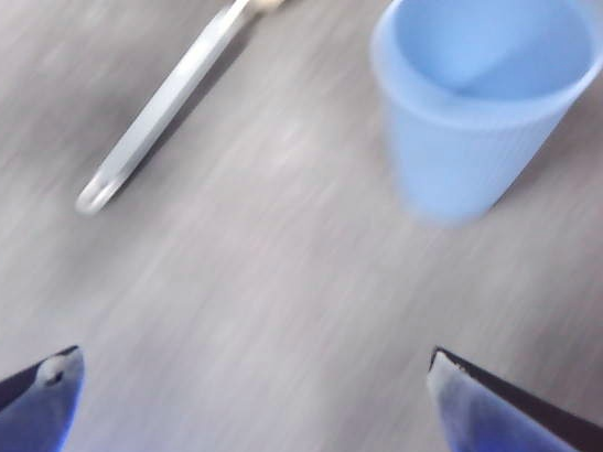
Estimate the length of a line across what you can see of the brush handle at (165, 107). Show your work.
Actual size ~ 1.9 cm
Edge pixels: (152, 97), (174, 114)
Size in the image = sqrt((174 - 152)**2 + (114 - 97)**2) = 28 px
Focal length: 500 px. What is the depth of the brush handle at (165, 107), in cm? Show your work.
Distance = focal length * actual size / size in the image = 500 * 1.9 / 28 = 33.9 cm
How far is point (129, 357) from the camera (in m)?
0.279
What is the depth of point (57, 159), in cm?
34.6
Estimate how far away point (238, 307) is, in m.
0.278
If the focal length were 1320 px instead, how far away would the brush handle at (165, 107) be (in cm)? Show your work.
Distance = focal length * actual size / size in the image = 1320 * 1.9 / 28 = 89.6 cm
